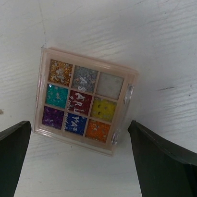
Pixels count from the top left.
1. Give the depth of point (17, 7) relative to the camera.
13.6 centimetres
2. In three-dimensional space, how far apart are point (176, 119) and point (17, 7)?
14.3 centimetres
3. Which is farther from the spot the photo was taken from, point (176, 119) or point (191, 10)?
point (176, 119)
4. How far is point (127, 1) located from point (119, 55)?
3.4 centimetres
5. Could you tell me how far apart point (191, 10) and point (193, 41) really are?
1.9 centimetres
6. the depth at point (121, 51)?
13.3 centimetres
